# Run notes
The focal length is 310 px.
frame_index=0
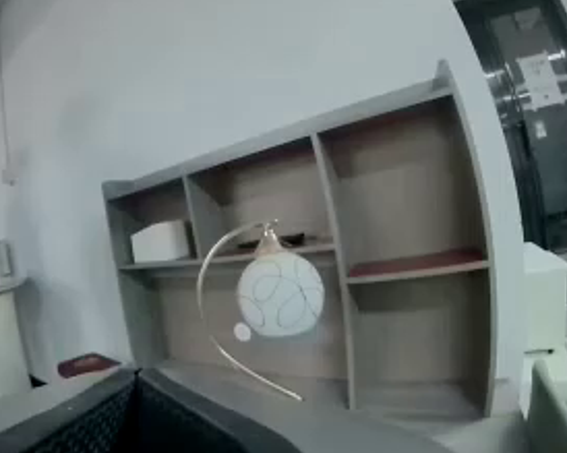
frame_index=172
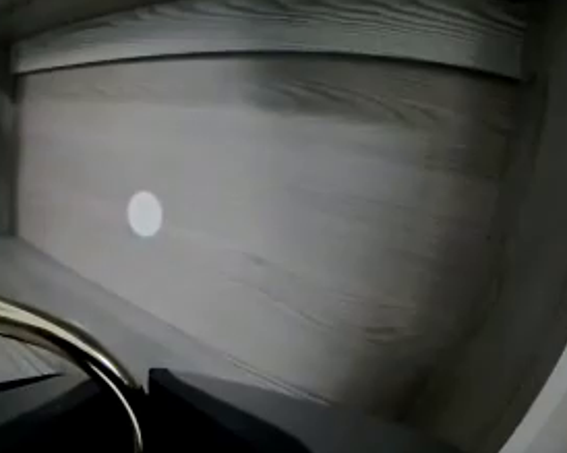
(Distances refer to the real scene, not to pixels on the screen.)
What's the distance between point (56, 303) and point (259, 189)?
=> about 25.7 cm
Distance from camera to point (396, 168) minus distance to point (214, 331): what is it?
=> about -6.2 cm
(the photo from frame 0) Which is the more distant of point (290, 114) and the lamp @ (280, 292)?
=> point (290, 114)
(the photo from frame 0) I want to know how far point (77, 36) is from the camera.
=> about 99.2 cm
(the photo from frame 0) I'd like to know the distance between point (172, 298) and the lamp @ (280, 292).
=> about 58.7 cm
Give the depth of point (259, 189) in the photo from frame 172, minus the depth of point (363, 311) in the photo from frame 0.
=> -48.1 cm
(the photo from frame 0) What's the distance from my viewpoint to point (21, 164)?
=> about 122.6 cm
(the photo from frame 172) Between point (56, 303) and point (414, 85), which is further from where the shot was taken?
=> point (56, 303)
